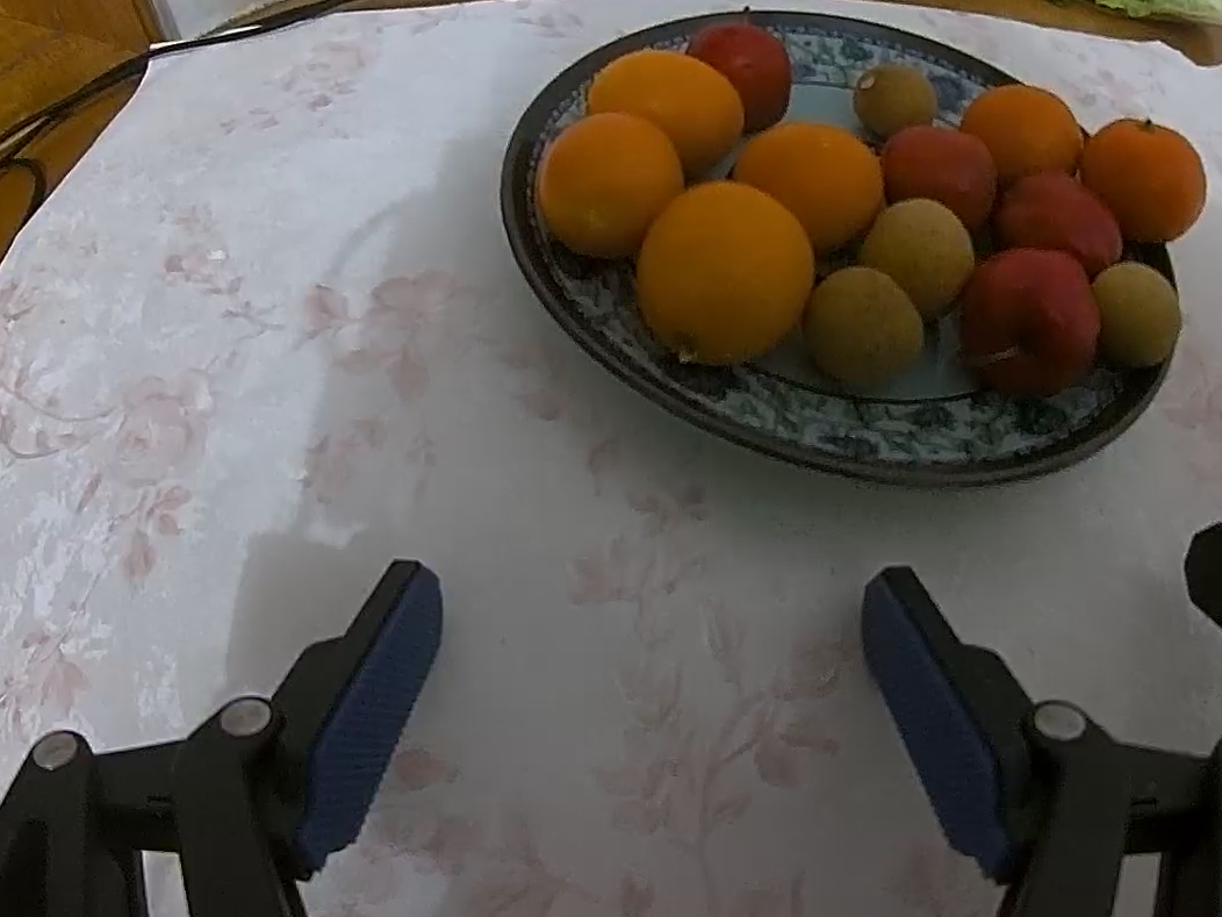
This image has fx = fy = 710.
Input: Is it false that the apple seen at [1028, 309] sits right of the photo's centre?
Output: no
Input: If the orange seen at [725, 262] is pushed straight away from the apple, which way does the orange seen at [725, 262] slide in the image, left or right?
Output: left
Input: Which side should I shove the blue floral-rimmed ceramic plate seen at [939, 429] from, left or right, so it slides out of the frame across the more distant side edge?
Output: right
